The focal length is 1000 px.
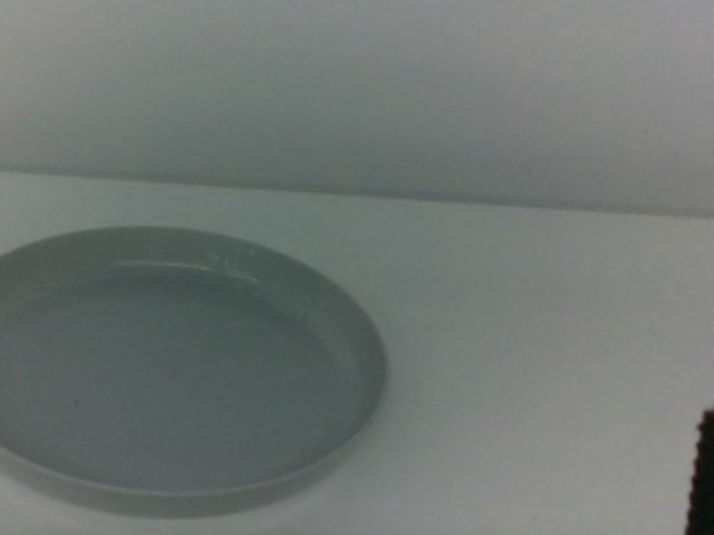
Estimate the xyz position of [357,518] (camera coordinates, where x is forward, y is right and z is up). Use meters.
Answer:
(0.371, 0.000, -0.093)

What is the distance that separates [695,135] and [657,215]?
0.063 metres

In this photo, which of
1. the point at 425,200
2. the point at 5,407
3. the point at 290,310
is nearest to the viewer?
the point at 5,407

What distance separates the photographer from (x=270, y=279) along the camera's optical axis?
19.32 inches

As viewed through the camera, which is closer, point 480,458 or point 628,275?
point 480,458

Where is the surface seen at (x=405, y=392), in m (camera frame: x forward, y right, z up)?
(0.443, 0.021, -0.055)

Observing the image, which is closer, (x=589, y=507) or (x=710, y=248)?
(x=589, y=507)

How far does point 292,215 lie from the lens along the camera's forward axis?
573 millimetres

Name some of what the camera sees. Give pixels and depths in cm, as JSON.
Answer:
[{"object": "grey bowl", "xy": [158, 368], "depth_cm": 42.3}]

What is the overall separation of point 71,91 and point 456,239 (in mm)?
248

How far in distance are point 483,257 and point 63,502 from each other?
11.65 inches

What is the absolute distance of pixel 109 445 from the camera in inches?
14.79

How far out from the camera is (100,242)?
484 mm

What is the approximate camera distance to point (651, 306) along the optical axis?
1.819ft

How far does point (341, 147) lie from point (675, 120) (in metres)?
0.220

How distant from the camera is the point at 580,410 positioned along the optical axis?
458 millimetres

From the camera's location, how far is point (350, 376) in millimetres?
442

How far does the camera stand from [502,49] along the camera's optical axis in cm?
63.1
